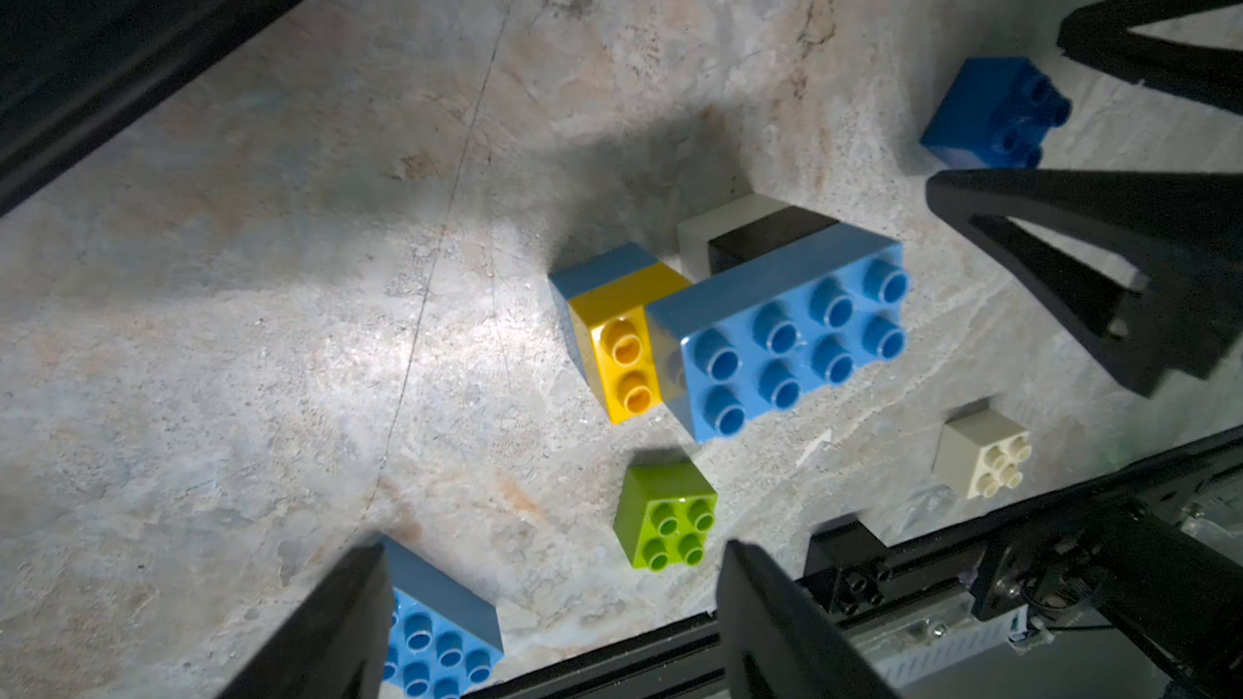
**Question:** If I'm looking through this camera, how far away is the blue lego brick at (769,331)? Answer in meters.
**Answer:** The camera is 0.118 m from the blue lego brick at (769,331).

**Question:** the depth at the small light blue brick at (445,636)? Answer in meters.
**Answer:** That's 0.178 m.

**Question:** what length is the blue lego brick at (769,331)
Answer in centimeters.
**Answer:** Somewhere around 6.7 cm.

